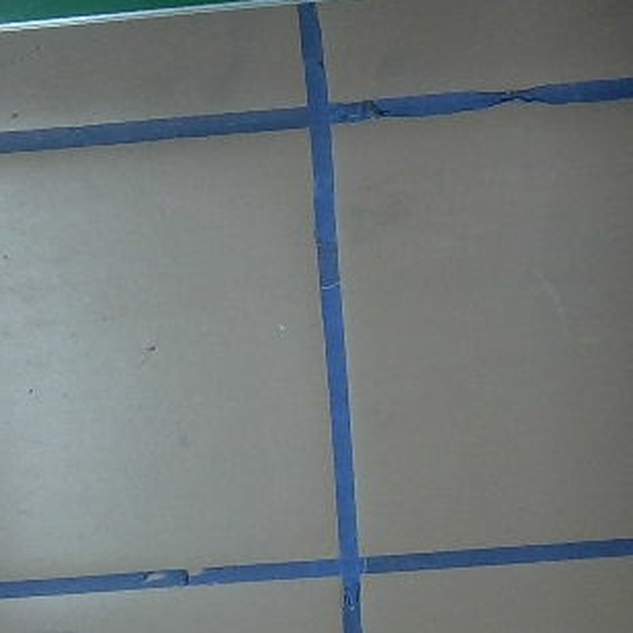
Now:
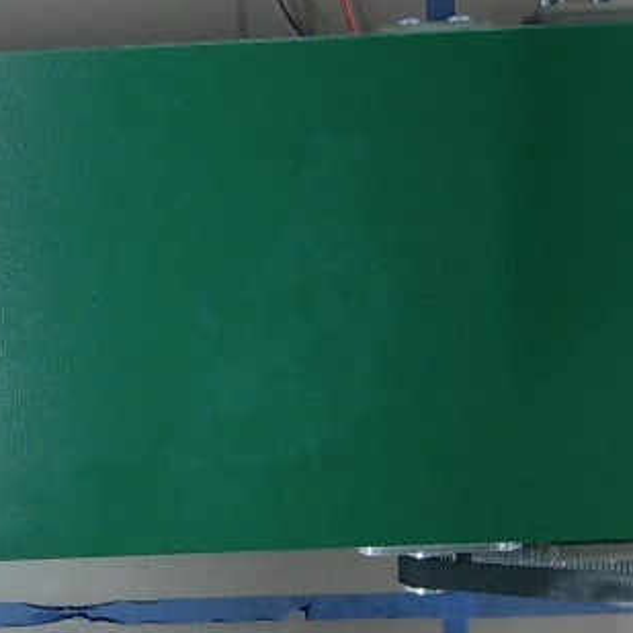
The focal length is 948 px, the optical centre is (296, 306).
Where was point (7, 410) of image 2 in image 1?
out of view
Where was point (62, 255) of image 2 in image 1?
out of view
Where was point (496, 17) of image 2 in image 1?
out of view
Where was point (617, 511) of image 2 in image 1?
out of view
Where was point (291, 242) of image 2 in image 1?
out of view
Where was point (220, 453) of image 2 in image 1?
out of view
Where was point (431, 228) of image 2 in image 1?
out of view
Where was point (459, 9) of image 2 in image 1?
out of view
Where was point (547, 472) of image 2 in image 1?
out of view
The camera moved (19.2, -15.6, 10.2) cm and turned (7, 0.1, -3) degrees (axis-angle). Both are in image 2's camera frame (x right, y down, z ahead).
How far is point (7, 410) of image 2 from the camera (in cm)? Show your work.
In image 1: out of view, so can't triangulate
Depth by eye ≈ 27.9 cm
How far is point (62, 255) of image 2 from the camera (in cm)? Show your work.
In image 1: out of view, so can't triangulate
Depth by eye ≈ 27.4 cm
